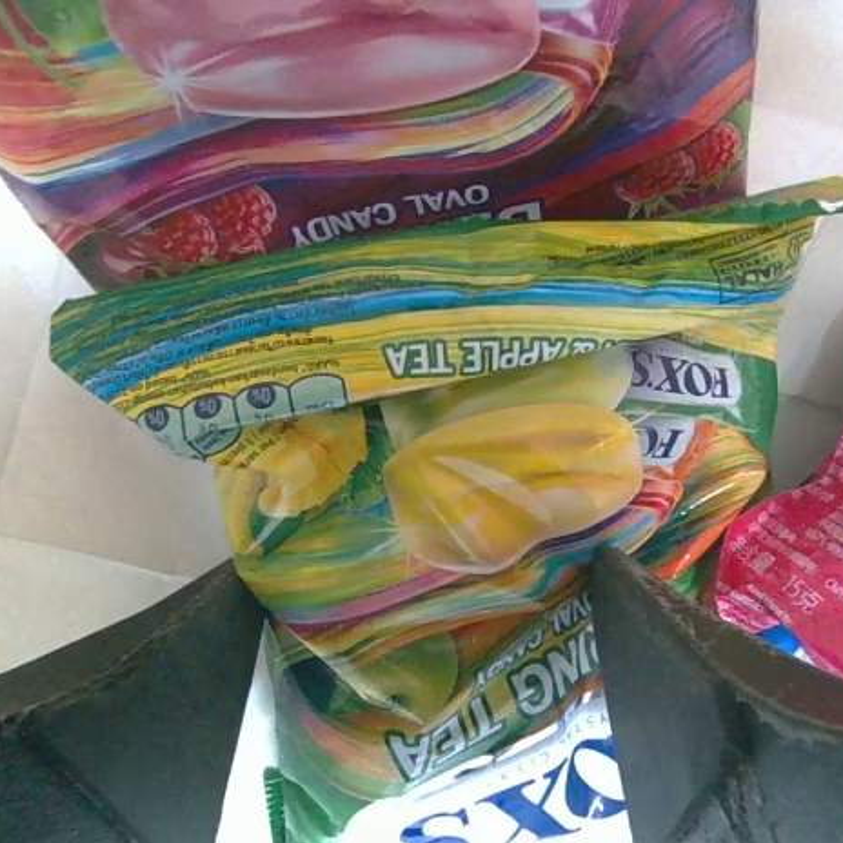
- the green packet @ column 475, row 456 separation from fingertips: 4 cm
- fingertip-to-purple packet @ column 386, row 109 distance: 9 cm
